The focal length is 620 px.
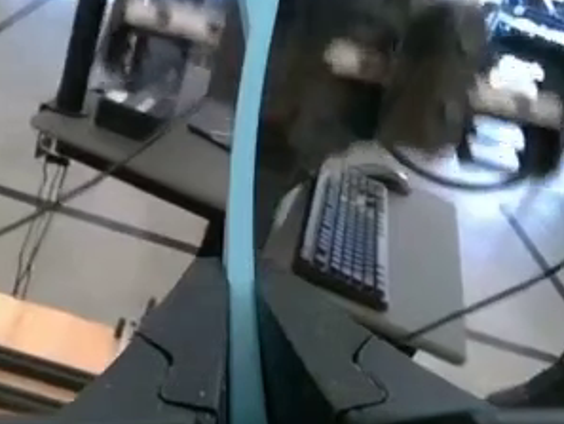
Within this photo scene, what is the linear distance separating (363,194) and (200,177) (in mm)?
406

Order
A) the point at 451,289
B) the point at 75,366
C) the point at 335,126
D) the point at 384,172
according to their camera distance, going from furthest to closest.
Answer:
the point at 384,172 > the point at 451,289 > the point at 75,366 > the point at 335,126

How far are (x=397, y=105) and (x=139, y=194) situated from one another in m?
2.684

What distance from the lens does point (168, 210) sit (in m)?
2.810

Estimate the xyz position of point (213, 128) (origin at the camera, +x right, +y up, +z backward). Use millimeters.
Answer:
(-133, 160, -1169)

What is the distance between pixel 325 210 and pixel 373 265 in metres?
0.152

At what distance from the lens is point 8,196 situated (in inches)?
96.78

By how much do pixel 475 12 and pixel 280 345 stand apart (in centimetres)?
19.9

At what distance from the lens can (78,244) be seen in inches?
93.30

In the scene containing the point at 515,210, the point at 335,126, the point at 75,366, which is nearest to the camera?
the point at 335,126

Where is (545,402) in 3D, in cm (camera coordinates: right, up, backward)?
(25.4, -18.5, -67.2)

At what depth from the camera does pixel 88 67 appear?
3.246 feet

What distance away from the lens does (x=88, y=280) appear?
7.238 ft

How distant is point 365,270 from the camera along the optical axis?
40.77 inches

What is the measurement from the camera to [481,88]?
253mm

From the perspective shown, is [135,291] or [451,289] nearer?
[451,289]

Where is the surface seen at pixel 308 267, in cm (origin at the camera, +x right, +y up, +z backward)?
(3.6, -8.5, -99.1)

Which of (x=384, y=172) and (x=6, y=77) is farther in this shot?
(x=6, y=77)

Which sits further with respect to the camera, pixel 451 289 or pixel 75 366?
pixel 451 289

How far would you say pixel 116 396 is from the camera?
60 mm

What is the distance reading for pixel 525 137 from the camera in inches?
10.55

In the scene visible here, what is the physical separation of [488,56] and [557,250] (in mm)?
3944

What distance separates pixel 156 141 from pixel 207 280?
99.3 cm
